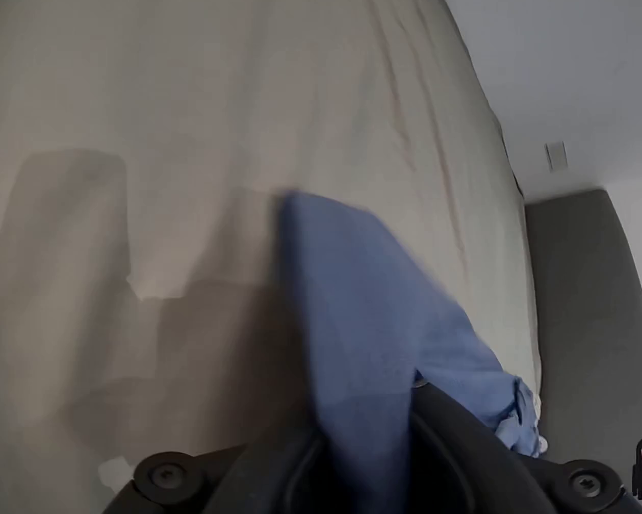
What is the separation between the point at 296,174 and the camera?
0.162 m

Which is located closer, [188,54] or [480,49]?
[188,54]

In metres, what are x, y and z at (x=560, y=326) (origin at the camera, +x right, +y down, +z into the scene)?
(0.945, 0.314, 0.877)

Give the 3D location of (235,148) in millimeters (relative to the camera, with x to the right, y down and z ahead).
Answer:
(-44, -52, 136)

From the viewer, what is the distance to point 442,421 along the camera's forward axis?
6.5 cm

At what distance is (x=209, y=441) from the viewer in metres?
0.102

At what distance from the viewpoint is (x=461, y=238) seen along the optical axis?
0.349m

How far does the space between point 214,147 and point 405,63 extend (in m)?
0.327

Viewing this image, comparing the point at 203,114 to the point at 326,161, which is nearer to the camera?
the point at 203,114

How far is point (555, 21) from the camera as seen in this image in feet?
1.923

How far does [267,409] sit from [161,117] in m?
0.136

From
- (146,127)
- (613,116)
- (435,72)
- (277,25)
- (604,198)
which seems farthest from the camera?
(604,198)

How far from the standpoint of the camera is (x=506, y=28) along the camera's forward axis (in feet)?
2.351

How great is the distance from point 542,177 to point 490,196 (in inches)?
40.58

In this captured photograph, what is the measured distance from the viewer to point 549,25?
2.010 ft

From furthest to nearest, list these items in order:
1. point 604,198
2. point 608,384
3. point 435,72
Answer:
point 604,198
point 608,384
point 435,72

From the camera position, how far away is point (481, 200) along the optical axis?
1.575 feet

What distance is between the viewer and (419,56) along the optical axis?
0.379m

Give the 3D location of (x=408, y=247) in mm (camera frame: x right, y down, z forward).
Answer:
(74, -8, 238)

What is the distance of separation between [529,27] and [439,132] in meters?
0.970

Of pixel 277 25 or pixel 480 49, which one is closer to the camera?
pixel 277 25

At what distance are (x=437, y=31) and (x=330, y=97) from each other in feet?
2.220
